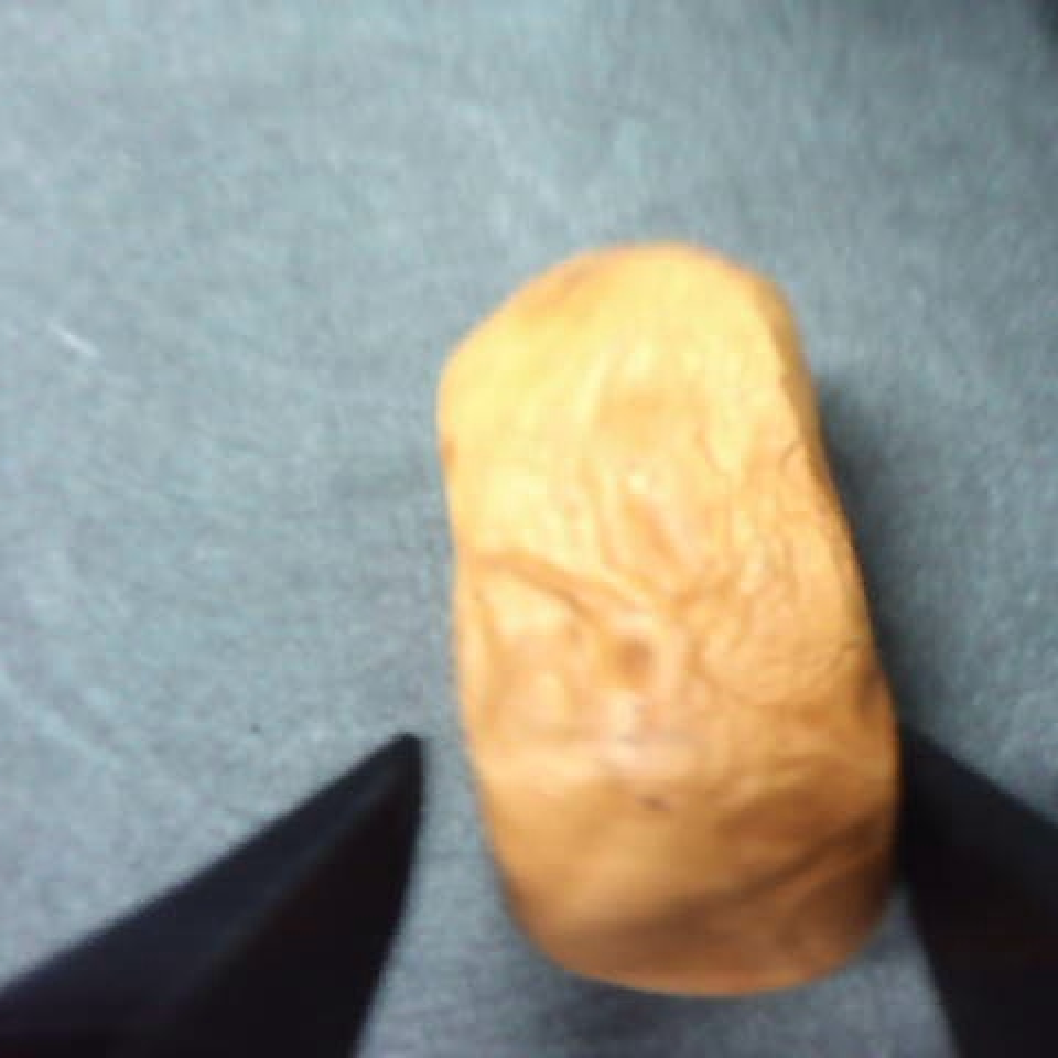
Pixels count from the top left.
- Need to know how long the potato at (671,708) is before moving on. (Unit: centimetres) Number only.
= 8.7
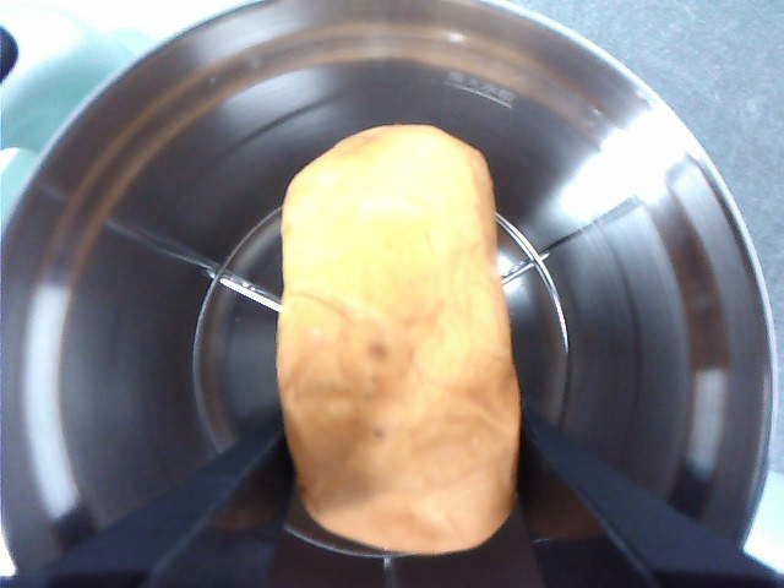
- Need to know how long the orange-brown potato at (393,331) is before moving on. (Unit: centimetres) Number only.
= 8.0
